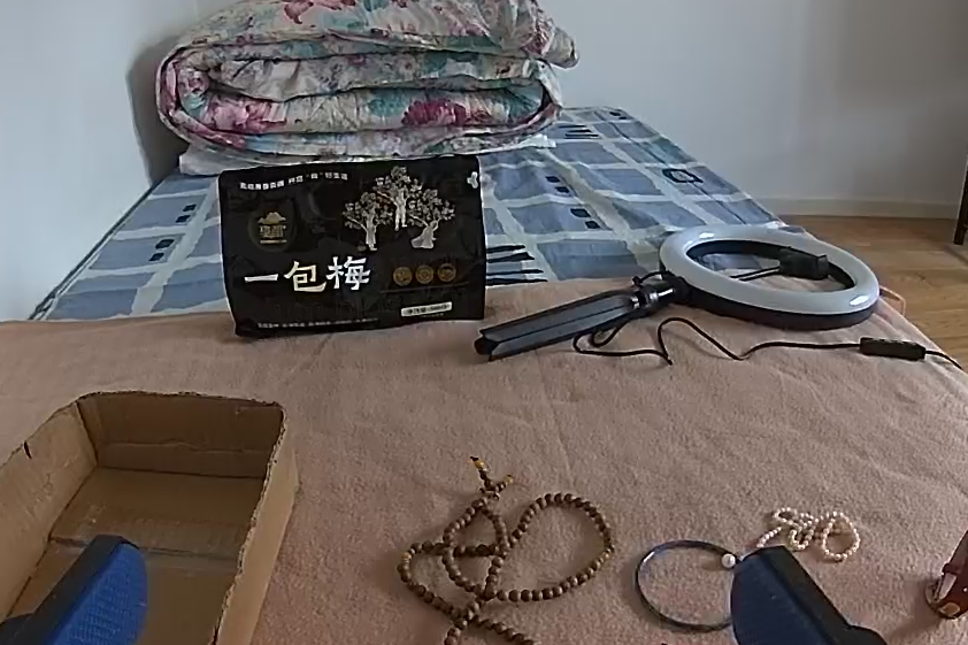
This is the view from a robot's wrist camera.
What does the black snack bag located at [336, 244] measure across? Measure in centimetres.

About 14.8cm

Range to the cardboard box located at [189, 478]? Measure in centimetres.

About 46.2cm

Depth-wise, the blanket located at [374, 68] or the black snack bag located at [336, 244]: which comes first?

The black snack bag

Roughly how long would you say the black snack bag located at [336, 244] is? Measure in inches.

About 9.2in

